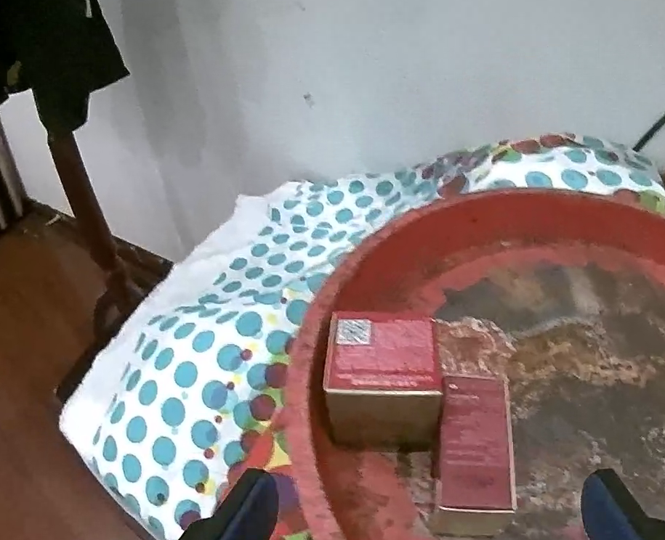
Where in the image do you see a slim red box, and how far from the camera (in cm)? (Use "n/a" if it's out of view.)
(477, 451), 15 centimetres
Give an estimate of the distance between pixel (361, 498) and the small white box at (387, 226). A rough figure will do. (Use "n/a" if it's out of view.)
n/a
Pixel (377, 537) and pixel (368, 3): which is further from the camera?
pixel (368, 3)
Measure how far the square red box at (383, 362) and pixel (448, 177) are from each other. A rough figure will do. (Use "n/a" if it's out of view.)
around 32 centimetres
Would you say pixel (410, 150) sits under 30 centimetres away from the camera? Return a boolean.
false
